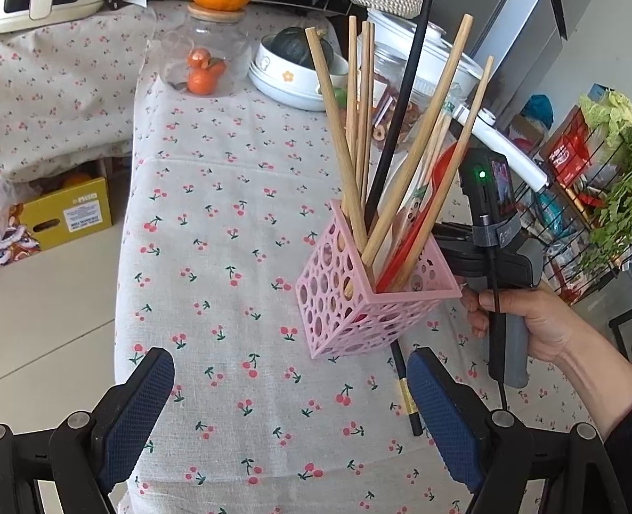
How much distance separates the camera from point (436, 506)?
19.8 cm

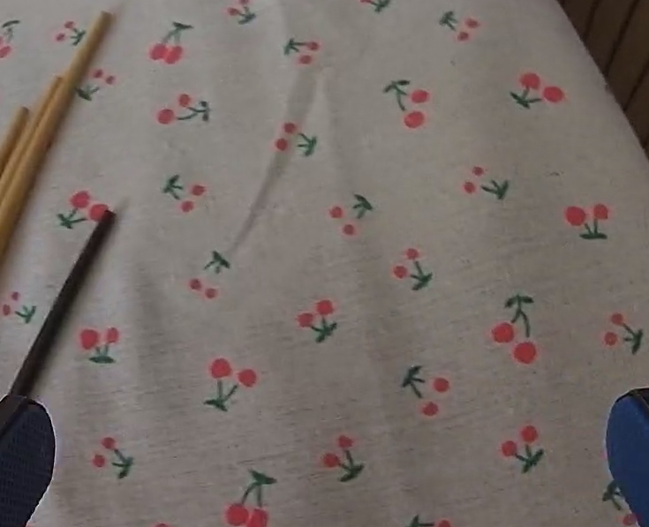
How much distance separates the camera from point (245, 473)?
17.6 cm

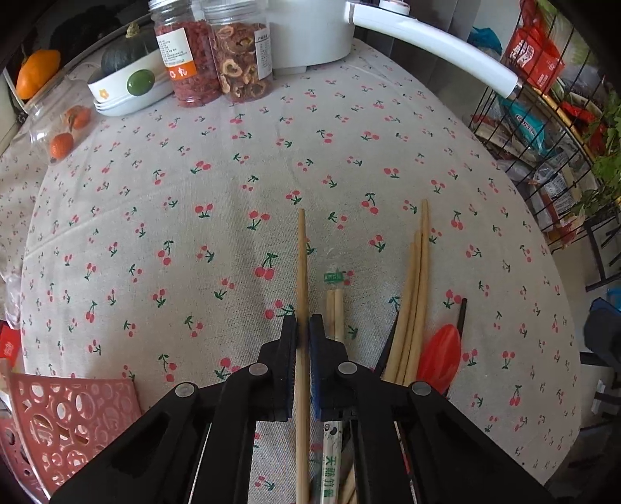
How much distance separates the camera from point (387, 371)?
11.9 cm

